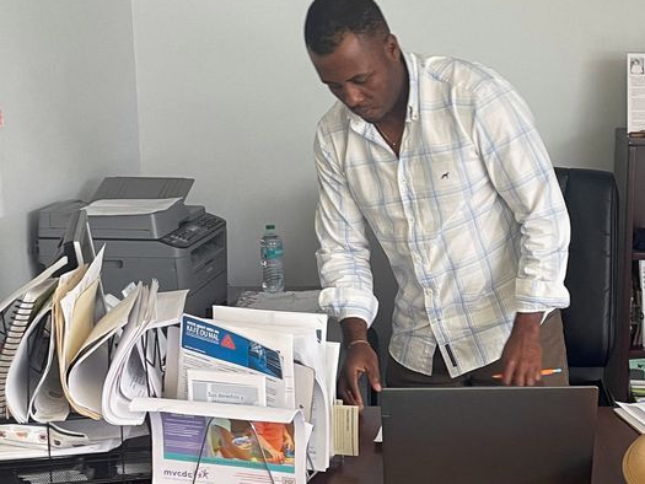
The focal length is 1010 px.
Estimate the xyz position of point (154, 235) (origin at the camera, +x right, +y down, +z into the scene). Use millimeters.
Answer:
(-419, -17, 2533)

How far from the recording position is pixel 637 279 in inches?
123

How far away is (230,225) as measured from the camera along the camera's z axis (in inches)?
135

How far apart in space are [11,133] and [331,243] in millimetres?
841

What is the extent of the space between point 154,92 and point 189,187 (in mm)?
639

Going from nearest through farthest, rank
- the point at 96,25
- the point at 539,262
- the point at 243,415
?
the point at 243,415
the point at 539,262
the point at 96,25

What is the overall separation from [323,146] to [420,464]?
2.64 feet

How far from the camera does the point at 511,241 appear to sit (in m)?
2.13

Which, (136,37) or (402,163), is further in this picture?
(136,37)

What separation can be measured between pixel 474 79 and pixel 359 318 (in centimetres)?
54

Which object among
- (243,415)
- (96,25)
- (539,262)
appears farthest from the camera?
(96,25)

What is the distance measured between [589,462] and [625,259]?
155 cm

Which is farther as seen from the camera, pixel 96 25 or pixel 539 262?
pixel 96 25

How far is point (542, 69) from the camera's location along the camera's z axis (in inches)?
126

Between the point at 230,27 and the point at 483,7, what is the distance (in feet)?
2.66

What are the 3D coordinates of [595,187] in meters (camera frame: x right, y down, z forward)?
(0.73, -0.15, 2.72)

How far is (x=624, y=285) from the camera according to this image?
9.91 feet

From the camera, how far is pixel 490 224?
210 centimetres

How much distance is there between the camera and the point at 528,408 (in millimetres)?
1558

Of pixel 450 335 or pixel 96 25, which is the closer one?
pixel 450 335

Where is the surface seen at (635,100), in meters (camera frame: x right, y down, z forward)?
(0.95, -0.43, 3.05)

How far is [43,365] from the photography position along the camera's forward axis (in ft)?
5.64

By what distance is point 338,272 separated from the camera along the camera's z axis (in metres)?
2.15
